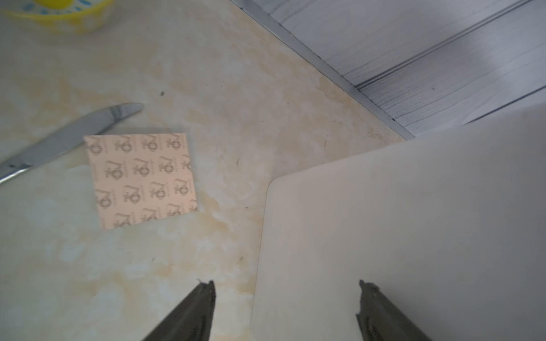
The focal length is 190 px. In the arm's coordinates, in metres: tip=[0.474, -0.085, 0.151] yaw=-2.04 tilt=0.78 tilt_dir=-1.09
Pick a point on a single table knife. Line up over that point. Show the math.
Single table knife: pixel (68, 139)
Where the gripper would land: (217, 242)
Offset right in the image: about -0.128 m
Offset up in the image: about 0.092 m
Image right, in the arm's axes = (cos(yaw), sin(yaw)) = (cos(-2.04), sin(-2.04)) = (-0.452, -0.892)
Image up, in the arm's axes = (-sin(yaw), cos(yaw)) = (0.892, -0.452)
Move = offset right * image right + offset up * image up = -0.128 * (-0.452, -0.892) + 0.092 * (0.892, -0.452) = (0.140, 0.073) m
New position = tip + move = (0.474, -0.085) + (0.140, 0.073) = (0.614, -0.012) m
Length of the move = sqrt(0.140^2 + 0.073^2) = 0.158 m
Already lined up (within 0.02 m)? 0.158 >= 0.02, so no
